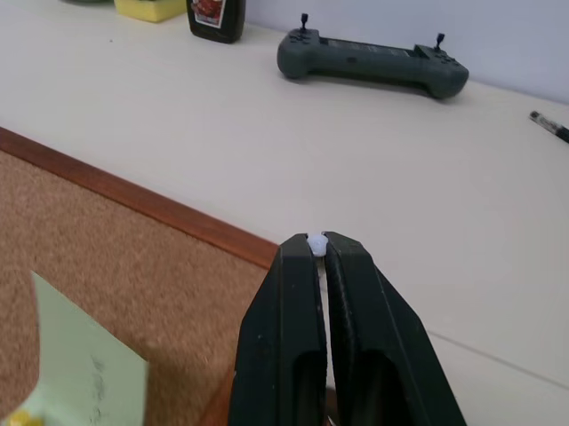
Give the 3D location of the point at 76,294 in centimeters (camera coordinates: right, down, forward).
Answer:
(-10.2, 4.1, 17.4)

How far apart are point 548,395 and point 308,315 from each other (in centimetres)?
18.6

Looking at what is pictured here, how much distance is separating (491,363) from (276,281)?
6.71 inches

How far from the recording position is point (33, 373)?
146 mm

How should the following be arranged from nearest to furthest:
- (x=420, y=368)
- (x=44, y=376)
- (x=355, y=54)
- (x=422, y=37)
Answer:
(x=420, y=368), (x=44, y=376), (x=355, y=54), (x=422, y=37)

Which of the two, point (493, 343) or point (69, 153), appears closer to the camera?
point (493, 343)

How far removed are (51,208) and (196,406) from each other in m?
0.151

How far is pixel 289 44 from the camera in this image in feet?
1.246

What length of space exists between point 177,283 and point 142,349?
0.122ft

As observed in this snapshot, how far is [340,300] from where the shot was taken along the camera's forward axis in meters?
0.071

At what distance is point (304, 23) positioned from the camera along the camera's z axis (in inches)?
16.19

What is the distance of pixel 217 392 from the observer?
14.7 centimetres

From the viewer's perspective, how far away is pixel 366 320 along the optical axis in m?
0.064

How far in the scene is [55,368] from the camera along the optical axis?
13.1cm

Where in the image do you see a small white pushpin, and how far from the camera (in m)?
(316, 242), 0.092 m

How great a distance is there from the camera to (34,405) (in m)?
0.138

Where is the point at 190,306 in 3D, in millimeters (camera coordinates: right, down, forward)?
(-45, 48, 176)
